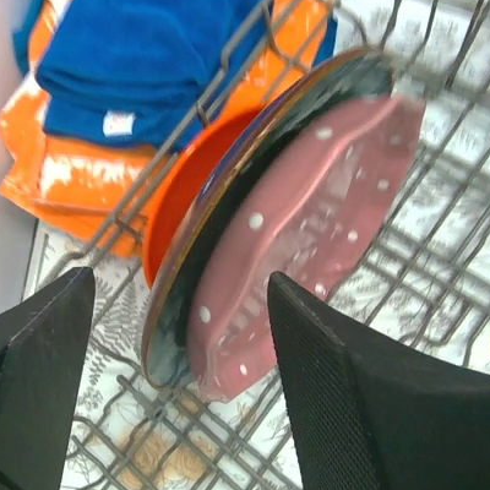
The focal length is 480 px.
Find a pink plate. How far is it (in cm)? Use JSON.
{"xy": [320, 233], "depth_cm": 29.6}
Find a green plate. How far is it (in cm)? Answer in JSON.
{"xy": [358, 74], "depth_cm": 21.7}
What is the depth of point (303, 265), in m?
0.308
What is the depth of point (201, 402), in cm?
35.7
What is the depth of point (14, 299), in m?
0.471
